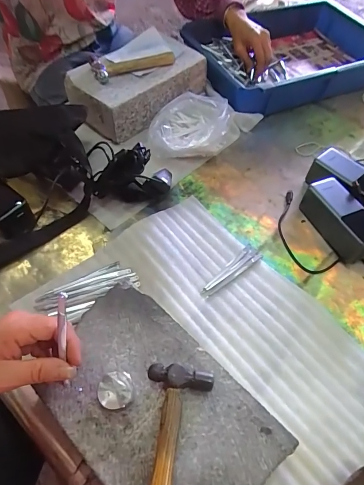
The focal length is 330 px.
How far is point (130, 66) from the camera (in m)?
0.60
